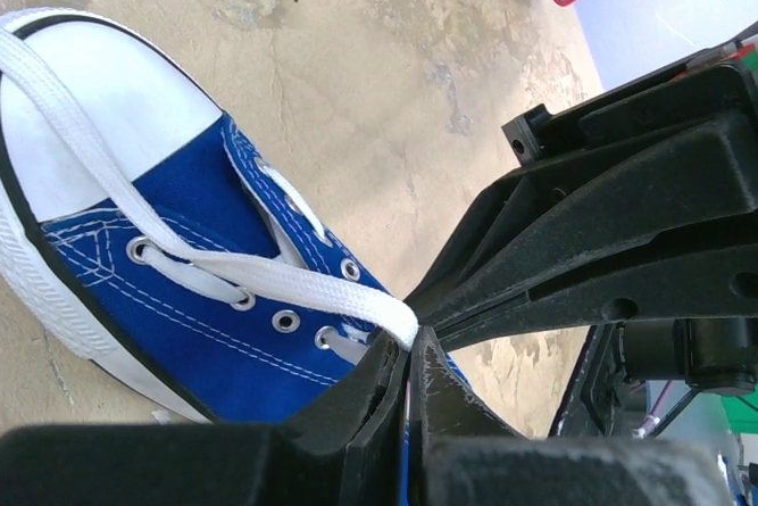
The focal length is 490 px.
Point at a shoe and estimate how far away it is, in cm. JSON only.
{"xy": [165, 251], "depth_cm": 15.2}
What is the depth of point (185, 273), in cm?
15.5
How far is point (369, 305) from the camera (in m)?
0.119
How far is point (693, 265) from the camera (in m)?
0.122
